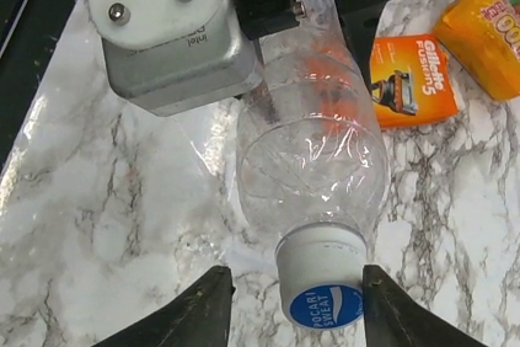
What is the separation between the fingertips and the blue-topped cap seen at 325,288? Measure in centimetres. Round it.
1
